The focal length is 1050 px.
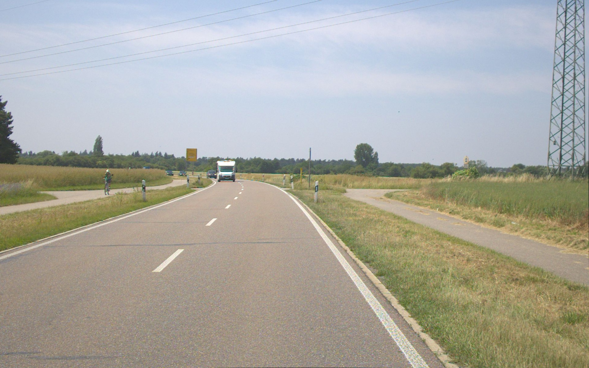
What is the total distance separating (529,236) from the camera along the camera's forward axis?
91.8ft

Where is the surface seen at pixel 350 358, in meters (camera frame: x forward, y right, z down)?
(8.33, 0.46, 1.41)

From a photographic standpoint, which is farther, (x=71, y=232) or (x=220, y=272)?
(x=71, y=232)

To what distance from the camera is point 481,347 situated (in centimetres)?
850

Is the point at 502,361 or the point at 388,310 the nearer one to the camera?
the point at 502,361

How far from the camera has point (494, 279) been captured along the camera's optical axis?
13864 millimetres

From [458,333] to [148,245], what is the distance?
11.2 m

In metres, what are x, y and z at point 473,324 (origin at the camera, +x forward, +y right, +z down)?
(9.63, 1.66, 1.32)

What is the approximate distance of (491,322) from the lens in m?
9.58

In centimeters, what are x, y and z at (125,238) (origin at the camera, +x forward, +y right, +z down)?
(2176, -347, 121)

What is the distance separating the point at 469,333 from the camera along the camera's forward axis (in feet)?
30.0

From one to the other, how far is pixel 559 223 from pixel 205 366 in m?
25.8

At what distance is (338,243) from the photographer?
67.0ft

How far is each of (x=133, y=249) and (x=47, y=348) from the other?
10.2m

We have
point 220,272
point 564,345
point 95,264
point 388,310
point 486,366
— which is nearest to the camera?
point 486,366

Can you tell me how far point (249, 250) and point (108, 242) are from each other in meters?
3.36

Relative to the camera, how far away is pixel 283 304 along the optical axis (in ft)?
37.8

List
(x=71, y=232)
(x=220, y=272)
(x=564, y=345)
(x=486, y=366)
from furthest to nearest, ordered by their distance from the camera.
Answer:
(x=71, y=232), (x=220, y=272), (x=564, y=345), (x=486, y=366)

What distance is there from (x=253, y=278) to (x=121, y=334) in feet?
15.2

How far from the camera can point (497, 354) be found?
810cm

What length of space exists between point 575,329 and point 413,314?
6.80ft

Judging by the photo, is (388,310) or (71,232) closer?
(388,310)

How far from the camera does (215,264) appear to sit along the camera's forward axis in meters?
16.2
